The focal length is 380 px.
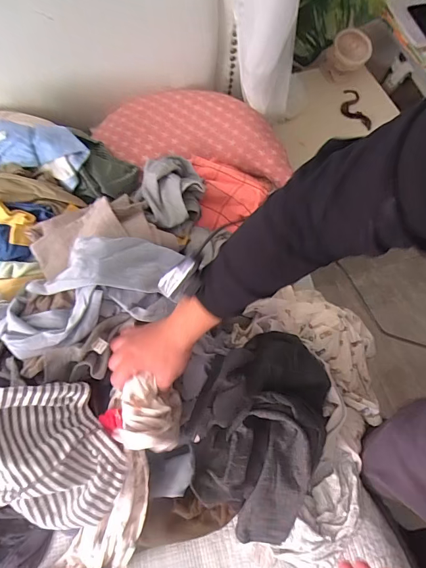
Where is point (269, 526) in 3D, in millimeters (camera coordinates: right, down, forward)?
(99, 430, 672)

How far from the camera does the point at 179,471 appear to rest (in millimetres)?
709

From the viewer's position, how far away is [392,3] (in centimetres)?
123.3

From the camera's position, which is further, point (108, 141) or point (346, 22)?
point (346, 22)

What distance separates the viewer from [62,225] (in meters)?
0.739

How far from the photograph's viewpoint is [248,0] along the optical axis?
0.849 m

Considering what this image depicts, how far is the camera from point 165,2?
81.7 centimetres

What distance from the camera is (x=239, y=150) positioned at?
908 mm

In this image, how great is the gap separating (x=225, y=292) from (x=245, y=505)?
0.412 m

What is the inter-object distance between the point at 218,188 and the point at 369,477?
67.7 cm

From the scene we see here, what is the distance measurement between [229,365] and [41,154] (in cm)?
55.4

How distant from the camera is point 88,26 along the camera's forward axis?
887mm

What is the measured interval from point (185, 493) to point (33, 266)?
51.9cm

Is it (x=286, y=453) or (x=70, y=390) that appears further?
(x=286, y=453)

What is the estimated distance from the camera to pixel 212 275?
0.485m

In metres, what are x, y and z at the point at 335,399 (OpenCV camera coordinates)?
(0.243, 0.229, 0.752)

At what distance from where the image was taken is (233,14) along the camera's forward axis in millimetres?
868

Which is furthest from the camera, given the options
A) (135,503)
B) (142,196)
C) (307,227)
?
(142,196)

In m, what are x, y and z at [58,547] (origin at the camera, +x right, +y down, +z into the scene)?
(-0.293, 0.502, 0.722)

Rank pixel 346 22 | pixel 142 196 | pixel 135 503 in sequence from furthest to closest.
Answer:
pixel 346 22 → pixel 142 196 → pixel 135 503

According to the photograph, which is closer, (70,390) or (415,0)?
(70,390)

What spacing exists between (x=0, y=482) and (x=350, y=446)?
0.630 metres

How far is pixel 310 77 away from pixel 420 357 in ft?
3.665
